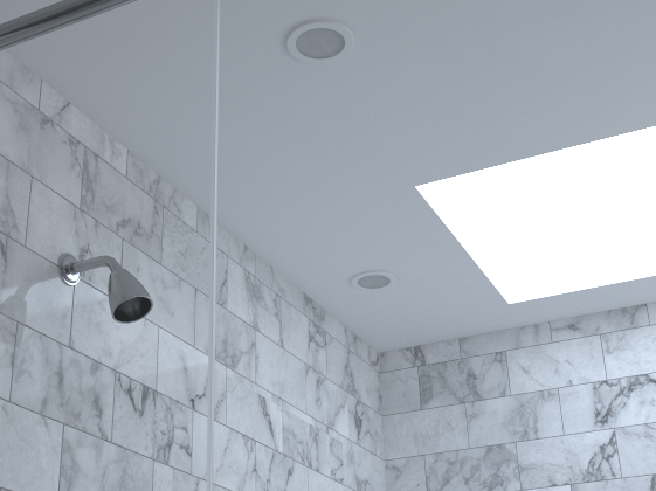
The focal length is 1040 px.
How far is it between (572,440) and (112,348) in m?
2.51

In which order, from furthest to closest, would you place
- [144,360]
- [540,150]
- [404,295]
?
[404,295] → [540,150] → [144,360]

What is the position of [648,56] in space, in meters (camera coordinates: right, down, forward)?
(1.62, -0.96, 5.36)

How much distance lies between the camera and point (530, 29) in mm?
5469

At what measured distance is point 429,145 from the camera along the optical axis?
570 cm

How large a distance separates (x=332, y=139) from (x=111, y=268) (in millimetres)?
1419

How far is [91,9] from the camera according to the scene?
151 centimetres

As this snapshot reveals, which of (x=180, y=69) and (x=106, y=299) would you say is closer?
(x=106, y=299)

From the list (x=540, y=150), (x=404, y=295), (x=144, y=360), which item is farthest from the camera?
(x=404, y=295)

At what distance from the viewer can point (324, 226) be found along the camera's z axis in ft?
19.5

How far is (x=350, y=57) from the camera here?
18.6 ft

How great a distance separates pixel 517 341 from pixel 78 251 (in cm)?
257

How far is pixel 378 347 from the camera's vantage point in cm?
636

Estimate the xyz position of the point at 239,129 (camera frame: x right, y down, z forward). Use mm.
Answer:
(-500, -653, 5837)

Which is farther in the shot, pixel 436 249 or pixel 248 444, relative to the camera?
pixel 436 249

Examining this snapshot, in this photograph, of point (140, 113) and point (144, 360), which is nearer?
point (144, 360)

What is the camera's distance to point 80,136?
230 inches

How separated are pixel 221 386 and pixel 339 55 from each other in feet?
6.22

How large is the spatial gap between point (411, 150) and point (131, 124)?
1.59 meters

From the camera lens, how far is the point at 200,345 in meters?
5.48

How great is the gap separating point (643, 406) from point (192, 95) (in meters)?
3.00

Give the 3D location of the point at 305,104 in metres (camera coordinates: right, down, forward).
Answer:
(-0.12, -0.78, 5.76)

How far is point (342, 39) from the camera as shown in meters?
5.66
